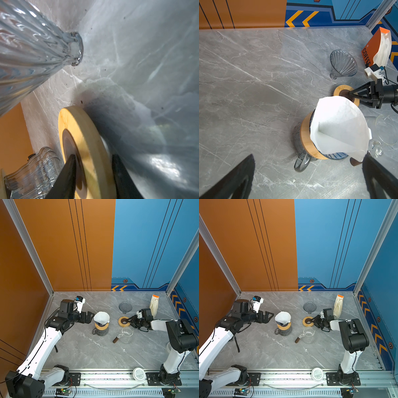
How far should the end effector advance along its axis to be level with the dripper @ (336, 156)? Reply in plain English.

Along the tool axis, the dripper @ (336, 156) sits beyond the tool tip by 2.3 inches.

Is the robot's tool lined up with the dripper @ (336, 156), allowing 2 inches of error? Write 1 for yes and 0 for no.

0

